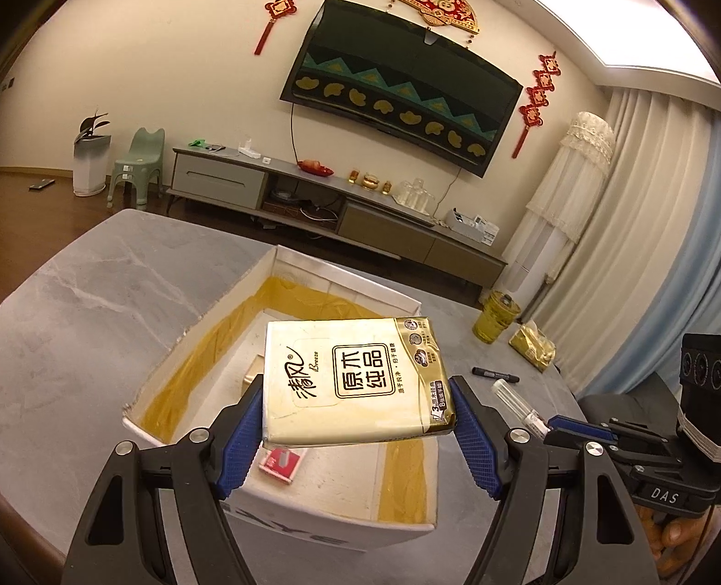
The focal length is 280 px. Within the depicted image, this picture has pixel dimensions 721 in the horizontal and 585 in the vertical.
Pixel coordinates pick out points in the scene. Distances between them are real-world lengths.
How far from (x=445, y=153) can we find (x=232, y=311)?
1.782 m

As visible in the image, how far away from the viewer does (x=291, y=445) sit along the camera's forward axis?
89 millimetres

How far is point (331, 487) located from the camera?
247mm

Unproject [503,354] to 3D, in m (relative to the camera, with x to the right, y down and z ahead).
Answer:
(0.355, 0.151, 0.626)

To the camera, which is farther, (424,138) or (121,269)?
(424,138)

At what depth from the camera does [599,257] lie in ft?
4.764

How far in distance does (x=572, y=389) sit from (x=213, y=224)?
2.614 m

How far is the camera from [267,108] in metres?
1.485

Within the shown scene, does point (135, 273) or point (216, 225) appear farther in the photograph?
point (216, 225)

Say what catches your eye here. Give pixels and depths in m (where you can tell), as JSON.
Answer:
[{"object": "white box", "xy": [314, 507]}, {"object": "cream tissue pack", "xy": [351, 383], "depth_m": 0.102}]

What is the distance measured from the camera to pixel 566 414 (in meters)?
0.505

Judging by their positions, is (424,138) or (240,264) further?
(424,138)

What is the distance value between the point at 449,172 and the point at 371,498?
1.991 metres

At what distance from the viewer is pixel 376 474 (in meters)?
0.278

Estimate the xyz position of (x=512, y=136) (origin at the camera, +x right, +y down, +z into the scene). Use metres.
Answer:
(1.123, -1.175, 1.641)

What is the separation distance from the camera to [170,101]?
1309 mm

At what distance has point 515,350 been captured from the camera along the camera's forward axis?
2.195 feet

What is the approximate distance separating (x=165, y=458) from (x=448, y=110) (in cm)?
196.1
